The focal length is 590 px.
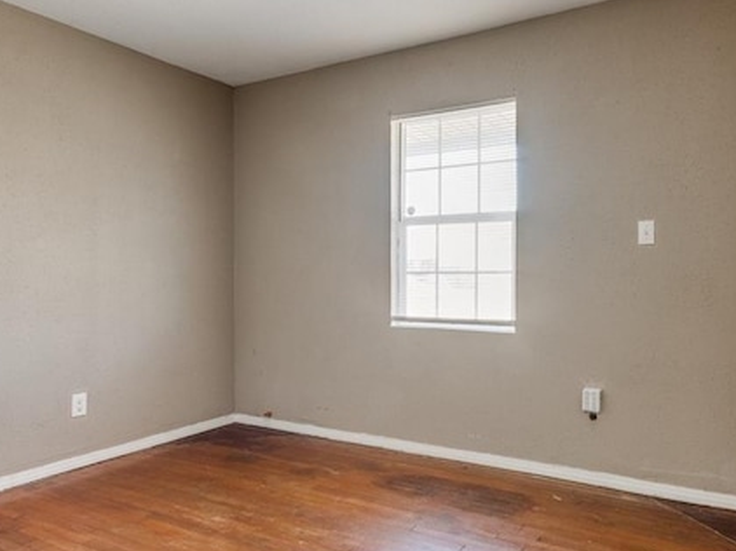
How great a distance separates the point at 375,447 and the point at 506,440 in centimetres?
83

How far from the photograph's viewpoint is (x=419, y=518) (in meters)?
2.60

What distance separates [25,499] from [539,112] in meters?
3.24

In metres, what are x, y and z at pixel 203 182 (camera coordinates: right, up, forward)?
(-1.16, 0.66, 4.08)

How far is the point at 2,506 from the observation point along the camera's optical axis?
8.83 ft

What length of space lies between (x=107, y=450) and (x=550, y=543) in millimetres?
2486

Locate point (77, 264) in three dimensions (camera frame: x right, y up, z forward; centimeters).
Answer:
(-164, 7, 329)

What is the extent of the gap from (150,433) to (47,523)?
1.21 m

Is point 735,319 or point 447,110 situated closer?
point 735,319

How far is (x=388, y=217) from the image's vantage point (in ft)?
12.2

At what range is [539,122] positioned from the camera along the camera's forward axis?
3.18 m

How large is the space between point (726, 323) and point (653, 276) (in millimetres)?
367

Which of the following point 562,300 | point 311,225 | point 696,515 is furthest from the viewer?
point 311,225

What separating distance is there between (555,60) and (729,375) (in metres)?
1.77

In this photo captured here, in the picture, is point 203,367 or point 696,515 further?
point 203,367

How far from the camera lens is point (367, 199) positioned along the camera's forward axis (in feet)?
12.4

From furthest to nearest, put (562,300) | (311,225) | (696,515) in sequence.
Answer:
(311,225) → (562,300) → (696,515)

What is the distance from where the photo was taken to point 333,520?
8.44 feet

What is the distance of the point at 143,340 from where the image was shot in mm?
3680

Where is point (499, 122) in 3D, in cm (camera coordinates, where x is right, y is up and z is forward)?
(75, 87, 337)

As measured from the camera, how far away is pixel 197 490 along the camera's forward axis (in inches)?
115

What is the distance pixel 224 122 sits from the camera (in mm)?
4266
